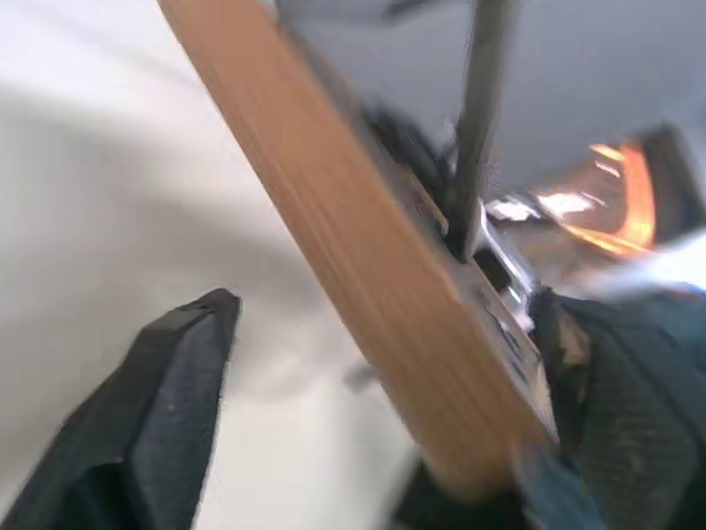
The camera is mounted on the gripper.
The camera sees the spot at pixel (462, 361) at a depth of 3.5 in.
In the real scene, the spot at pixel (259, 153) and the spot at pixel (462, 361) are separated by 2.5 in, point to point.
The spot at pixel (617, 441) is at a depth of 2.8 in.
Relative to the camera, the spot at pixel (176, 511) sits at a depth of 2.7 in.
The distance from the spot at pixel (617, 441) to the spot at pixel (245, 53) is 4.2 in.
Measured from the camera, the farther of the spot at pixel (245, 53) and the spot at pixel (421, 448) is the spot at pixel (245, 53).
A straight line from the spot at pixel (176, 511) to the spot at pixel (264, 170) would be 2.7 in long.
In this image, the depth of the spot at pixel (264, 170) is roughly 4.3 in.
